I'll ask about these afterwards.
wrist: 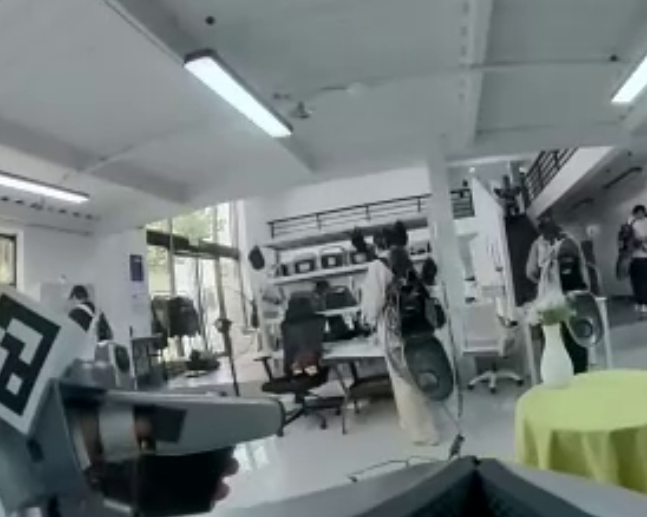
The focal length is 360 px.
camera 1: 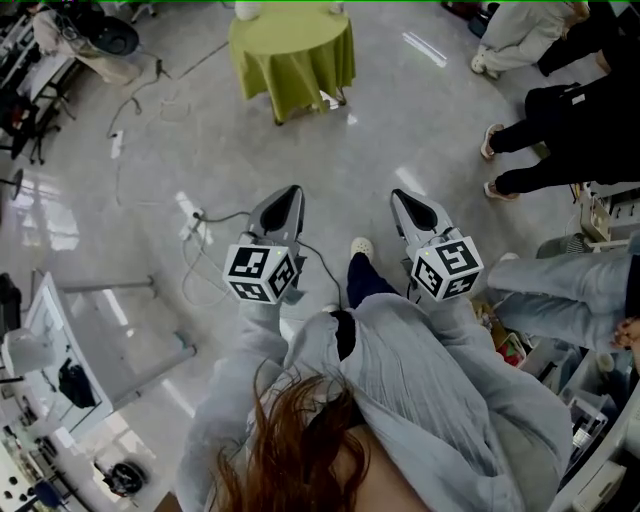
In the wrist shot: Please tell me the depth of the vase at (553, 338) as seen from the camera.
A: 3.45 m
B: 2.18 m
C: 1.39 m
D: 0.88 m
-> D
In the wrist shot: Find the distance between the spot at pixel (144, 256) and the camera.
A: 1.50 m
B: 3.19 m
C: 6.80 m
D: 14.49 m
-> C
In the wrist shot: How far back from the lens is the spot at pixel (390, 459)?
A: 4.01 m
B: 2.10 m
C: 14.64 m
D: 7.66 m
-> B
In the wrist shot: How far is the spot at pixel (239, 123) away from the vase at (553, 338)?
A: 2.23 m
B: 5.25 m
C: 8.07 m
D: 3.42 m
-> D
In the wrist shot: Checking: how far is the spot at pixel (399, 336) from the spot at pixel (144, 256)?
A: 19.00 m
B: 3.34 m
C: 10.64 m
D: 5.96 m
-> D
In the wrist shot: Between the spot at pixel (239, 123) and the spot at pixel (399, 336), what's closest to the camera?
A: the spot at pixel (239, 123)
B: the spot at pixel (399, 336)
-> B
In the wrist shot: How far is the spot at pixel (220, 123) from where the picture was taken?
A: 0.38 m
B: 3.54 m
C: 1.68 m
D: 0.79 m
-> B
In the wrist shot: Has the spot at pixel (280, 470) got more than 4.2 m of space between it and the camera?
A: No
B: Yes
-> A
